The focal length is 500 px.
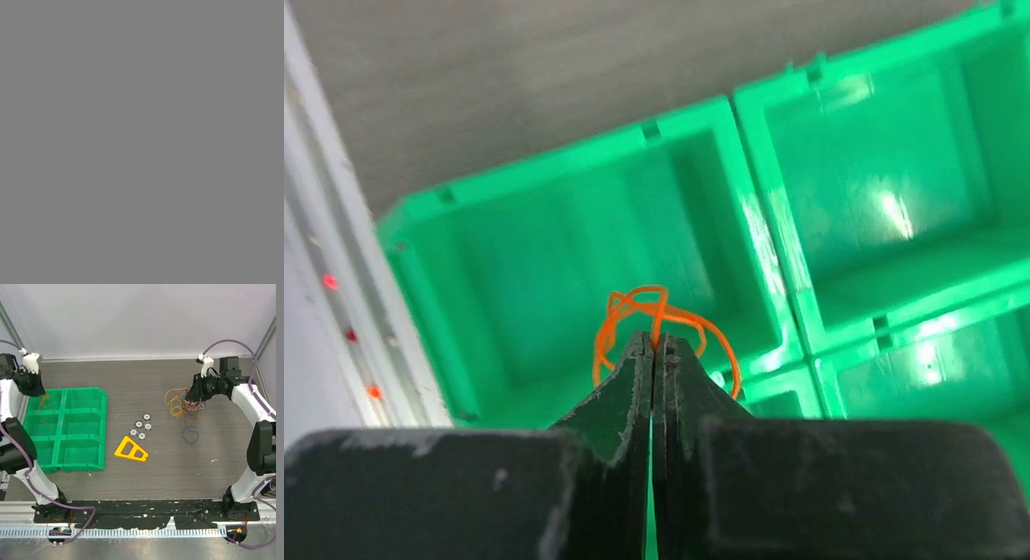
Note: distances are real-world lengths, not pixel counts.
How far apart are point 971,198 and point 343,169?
366mm

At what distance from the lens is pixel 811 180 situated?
291mm

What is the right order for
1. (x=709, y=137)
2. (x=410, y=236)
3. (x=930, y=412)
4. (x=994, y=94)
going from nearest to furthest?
(x=709, y=137)
(x=410, y=236)
(x=994, y=94)
(x=930, y=412)

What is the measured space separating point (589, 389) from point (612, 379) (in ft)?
0.53

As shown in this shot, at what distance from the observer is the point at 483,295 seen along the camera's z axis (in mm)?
291

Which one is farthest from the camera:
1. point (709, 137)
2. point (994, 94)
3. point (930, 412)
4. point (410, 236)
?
point (930, 412)

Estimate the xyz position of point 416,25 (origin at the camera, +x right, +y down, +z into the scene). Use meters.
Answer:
(-0.131, -0.138, 0.275)

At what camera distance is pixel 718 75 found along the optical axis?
0.931 ft

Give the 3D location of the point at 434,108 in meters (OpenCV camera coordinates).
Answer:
(-0.123, -0.095, 0.281)

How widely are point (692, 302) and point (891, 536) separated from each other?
0.879 ft

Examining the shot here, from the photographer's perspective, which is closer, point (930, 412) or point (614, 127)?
point (614, 127)

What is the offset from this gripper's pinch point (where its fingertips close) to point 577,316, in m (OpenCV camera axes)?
(-0.048, 0.003, 0.147)

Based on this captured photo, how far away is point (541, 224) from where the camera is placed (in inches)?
11.38

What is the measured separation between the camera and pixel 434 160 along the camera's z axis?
0.28 meters

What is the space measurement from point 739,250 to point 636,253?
0.07 meters

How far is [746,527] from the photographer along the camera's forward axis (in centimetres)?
3.0

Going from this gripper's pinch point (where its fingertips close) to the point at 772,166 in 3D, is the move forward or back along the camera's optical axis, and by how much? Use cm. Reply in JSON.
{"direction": "forward", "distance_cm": 6.3}

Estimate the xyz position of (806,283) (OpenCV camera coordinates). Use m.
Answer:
(0.065, 0.002, 0.218)

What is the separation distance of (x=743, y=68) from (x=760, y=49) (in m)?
0.01

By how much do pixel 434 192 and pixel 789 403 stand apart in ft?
0.59

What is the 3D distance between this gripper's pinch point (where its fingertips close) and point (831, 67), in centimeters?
14.3

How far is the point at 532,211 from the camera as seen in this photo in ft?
0.94

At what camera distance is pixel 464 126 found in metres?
0.28

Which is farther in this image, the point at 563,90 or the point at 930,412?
the point at 930,412

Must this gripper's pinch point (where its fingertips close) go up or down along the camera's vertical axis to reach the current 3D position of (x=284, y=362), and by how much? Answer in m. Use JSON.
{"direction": "down", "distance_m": 0.029}

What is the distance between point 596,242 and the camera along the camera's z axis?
0.956 ft
